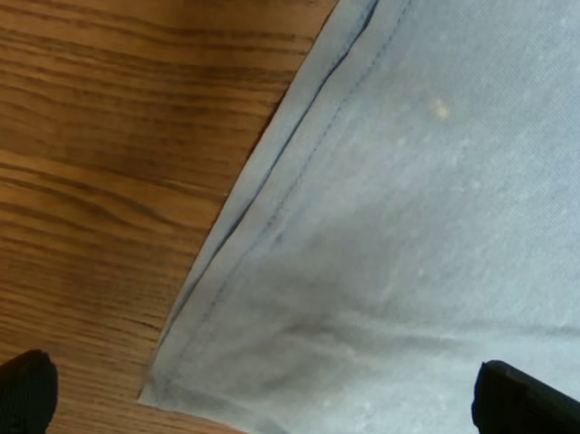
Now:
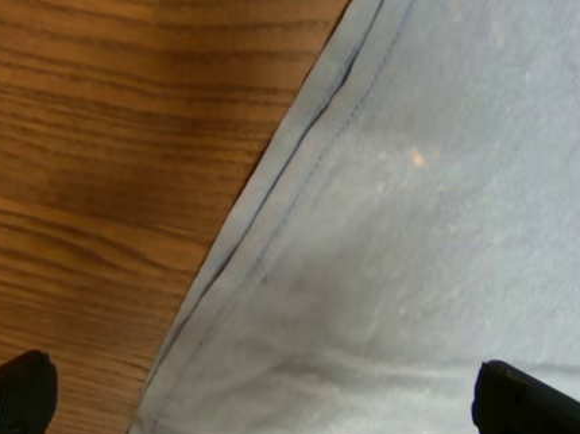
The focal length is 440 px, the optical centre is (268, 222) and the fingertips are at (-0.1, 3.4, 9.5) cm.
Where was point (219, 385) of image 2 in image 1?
[232, 346]
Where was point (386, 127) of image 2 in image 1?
[409, 76]
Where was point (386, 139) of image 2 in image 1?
[409, 90]
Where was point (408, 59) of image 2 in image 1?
[434, 2]
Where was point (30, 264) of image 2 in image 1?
[39, 221]
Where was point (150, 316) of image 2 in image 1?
[161, 274]
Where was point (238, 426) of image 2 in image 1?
[250, 387]
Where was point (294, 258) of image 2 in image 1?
[310, 215]
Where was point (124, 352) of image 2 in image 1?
[135, 311]
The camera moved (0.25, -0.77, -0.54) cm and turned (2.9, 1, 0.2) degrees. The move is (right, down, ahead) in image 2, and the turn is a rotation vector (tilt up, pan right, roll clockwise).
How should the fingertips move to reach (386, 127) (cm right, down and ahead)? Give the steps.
Match in image 1: (409, 76)
Lens distortion: small
Corrected for the turn = (409, 76) rotated by (-2.9, -1, -0.2) degrees = (398, 101)
Shift in y = 101 - 127 = -26 px
Pixels from centre = 101 - 222 = -121 px
Depth = (focal length × move down - pixels from centre × move ahead) / shift = (440 × (-0.77) - (-121) × (-0.54)) / (-26) = (-338.8 - 65.34) / (-26) = -404.14 / (-26) = 15.5 cm
Right of the camera = (x - centre x) × depth / focal length = (386 - 268) × 15.5 / 440 = 4.2 cm
Down from the camera = (y - centre y) × depth / focal length = (127 - 222) × 15.5 / 440 = -3.3 cm
Offset = (right, down, depth) - fingertips = (4.2, -3.3, 15.5) - (-0.1, 3.4, 9.5) = (4.3, -6.7, 6.0) cm
Between the fingers? no
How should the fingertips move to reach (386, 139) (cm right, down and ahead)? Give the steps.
Match in image 1: (409, 90)
Lens distortion: small
Corrected for the turn = (409, 90) rotated by (-2.9, -1, -0.2) degrees = (398, 114)
Shift in y = 114 - 139 = -25 px
Pixels from centre = 114 - 222 = -108 px
Depth = (focal length × move down - pixels from centre × move ahead) / shift = (440 × (-0.77) - (-108) × (-0.54)) / (-25) = (-338.8 - 58.32) / (-25) = -397.12 / (-25) = 15.9 cm
Right of the camera = (x - centre x) × depth / focal length = (386 - 268) × 15.9 / 440 = 4.3 cm
Down from the camera = (y - centre y) × depth / focal length = (139 - 222) × 15.9 / 440 = -3.0 cm
Offset = (right, down, depth) - fingertips = (4.3, -3.0, 15.9) - (-0.1, 3.4, 9.5) = (4.4, -6.4, 6.4) cm
Between the fingers? no
